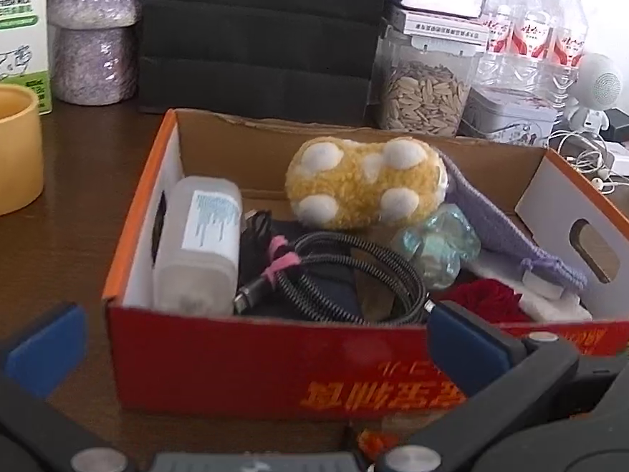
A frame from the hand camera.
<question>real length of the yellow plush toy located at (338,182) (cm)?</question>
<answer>It measures roughly 10.1 centimetres.</answer>
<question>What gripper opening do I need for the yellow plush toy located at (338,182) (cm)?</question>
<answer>I'd estimate 5.2 centimetres.</answer>
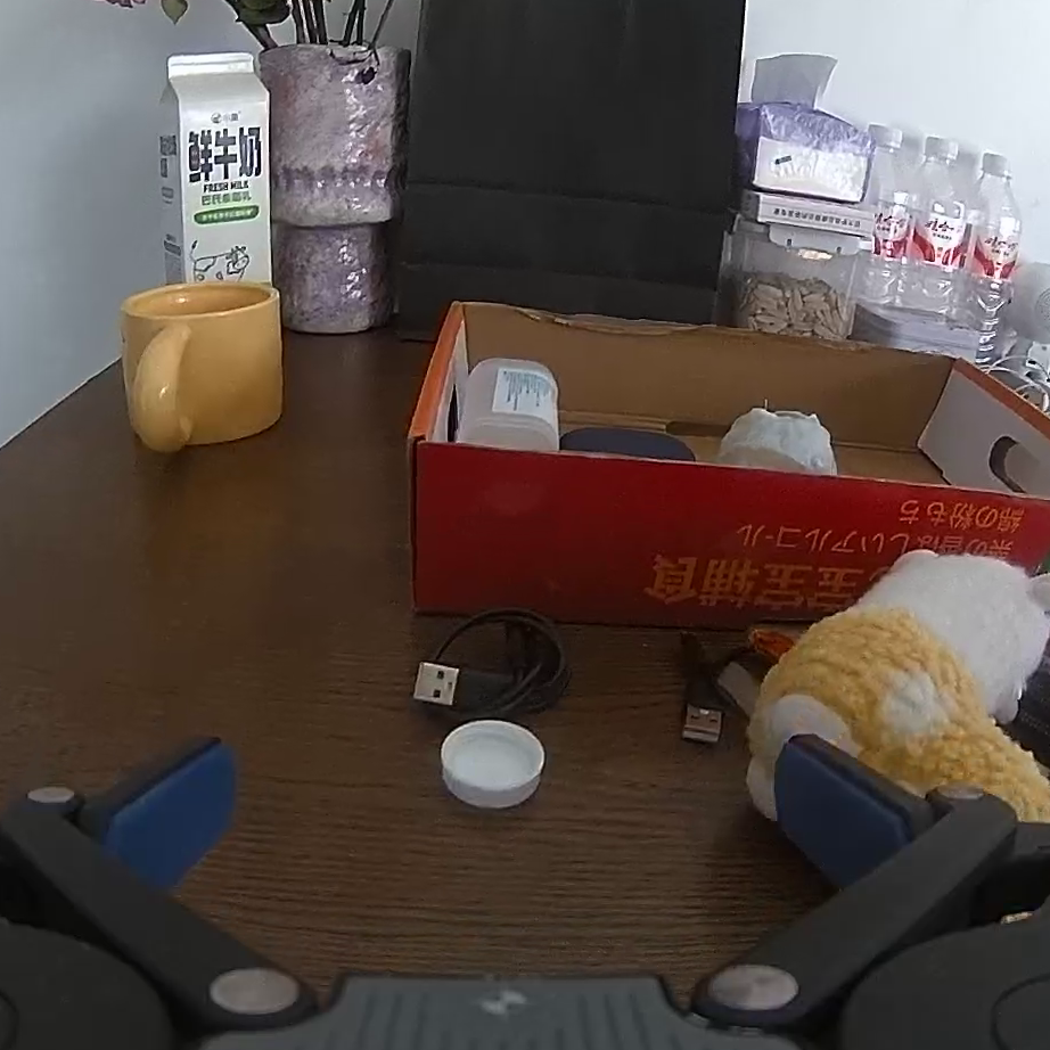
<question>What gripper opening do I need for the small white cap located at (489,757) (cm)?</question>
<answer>I'd estimate 2.9 centimetres.</answer>
